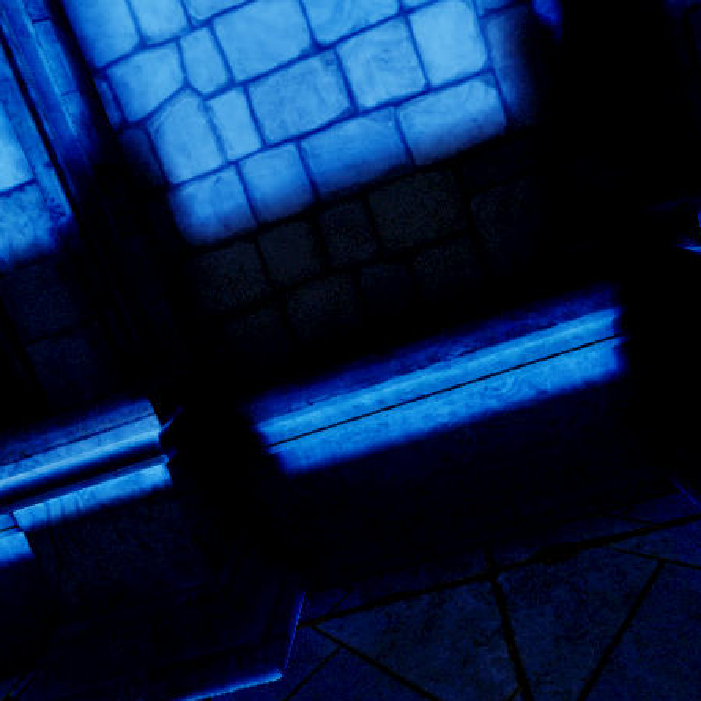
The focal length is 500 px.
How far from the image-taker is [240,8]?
7.54 ft

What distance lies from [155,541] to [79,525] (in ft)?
1.12

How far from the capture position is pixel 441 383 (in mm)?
2317

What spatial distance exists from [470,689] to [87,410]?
5.63ft

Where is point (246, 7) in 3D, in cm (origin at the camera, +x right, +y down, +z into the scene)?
(-48, -161, 229)

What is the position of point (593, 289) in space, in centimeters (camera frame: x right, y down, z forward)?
(103, -27, 211)

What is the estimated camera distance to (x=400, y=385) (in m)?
2.28

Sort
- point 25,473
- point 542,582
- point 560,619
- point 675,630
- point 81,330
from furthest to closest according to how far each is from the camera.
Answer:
point 81,330, point 25,473, point 542,582, point 560,619, point 675,630

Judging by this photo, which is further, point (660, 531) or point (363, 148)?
point (363, 148)

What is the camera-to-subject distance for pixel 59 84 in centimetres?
223

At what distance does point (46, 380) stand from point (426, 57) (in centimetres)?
231

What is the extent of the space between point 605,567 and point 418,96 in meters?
2.16

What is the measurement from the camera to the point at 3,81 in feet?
6.80

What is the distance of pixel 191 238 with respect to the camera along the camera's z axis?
8.39ft

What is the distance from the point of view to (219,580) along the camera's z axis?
226 cm

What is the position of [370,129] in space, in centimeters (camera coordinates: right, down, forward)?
(10, -106, 236)

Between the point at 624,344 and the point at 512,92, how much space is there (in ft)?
4.19

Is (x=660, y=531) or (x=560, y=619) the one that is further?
(x=660, y=531)

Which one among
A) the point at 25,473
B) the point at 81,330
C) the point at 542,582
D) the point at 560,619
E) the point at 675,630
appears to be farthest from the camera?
the point at 81,330

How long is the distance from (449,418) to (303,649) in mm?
1161

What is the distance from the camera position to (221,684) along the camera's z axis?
2006 millimetres

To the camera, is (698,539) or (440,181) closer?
(698,539)

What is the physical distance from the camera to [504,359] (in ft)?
7.43
